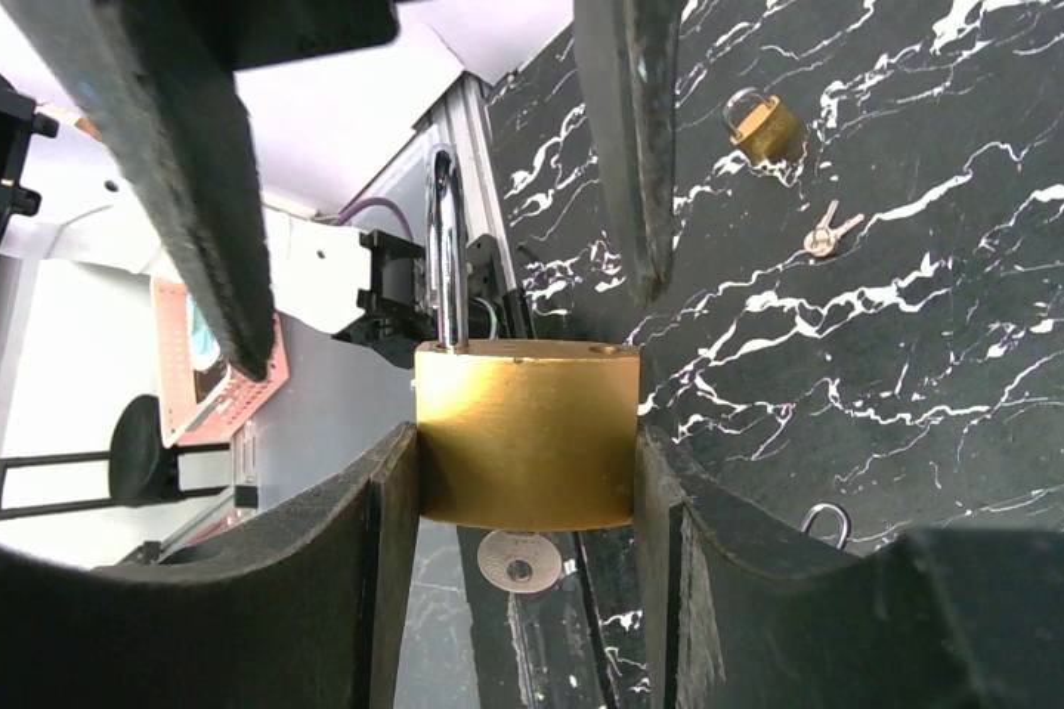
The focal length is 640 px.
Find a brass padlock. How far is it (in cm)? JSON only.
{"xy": [760, 136], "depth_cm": 40.4}
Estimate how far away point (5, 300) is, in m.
2.038
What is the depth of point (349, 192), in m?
0.805
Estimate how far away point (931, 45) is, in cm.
36.6
